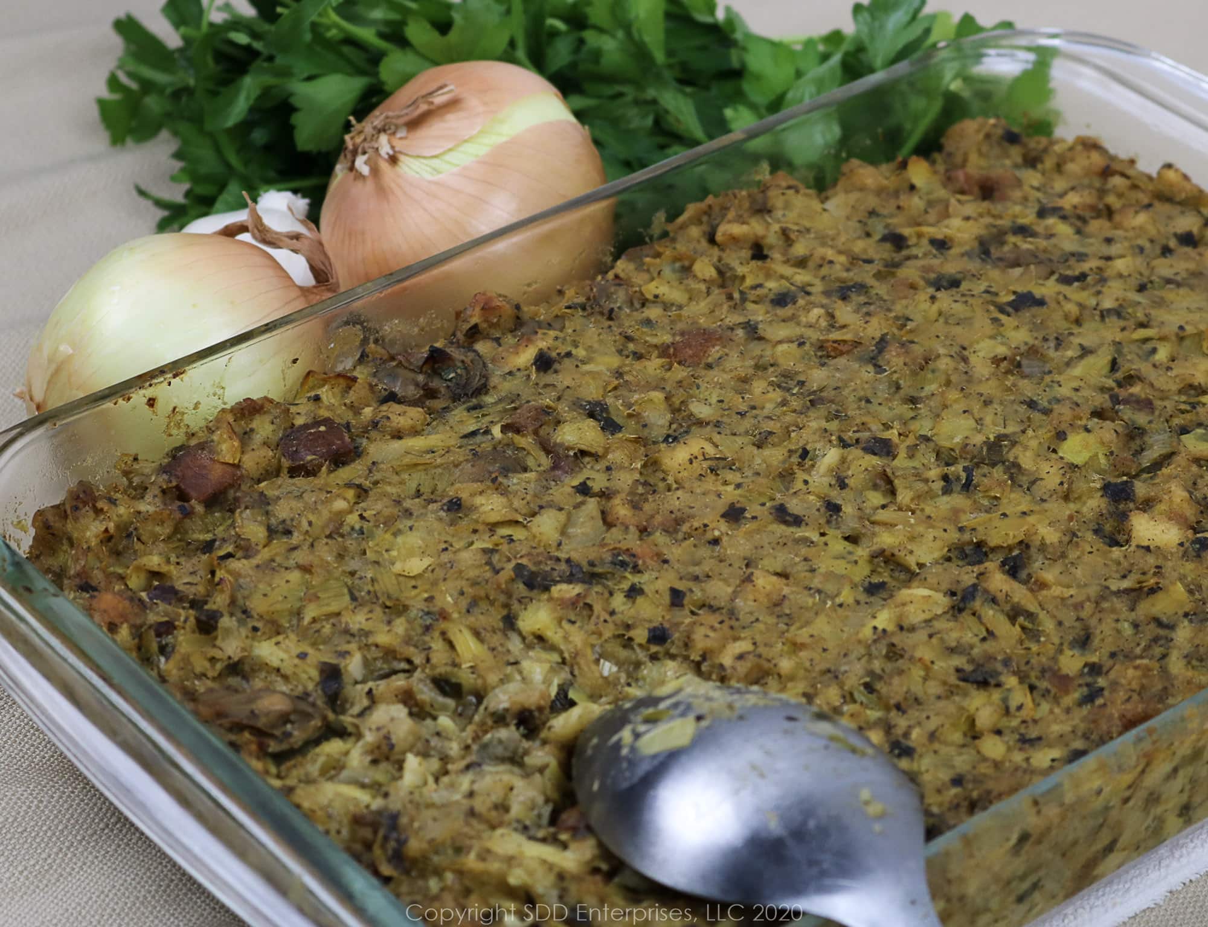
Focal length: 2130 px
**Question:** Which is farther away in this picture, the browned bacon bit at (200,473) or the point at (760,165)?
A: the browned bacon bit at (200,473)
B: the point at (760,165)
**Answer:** B

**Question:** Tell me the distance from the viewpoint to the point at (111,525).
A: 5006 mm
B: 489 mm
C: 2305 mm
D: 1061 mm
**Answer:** B

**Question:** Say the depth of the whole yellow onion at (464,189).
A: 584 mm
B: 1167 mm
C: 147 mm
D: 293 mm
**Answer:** A

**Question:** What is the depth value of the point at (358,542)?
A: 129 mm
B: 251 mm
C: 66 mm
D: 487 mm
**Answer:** D

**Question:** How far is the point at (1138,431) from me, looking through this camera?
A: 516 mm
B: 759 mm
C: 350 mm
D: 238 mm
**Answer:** A

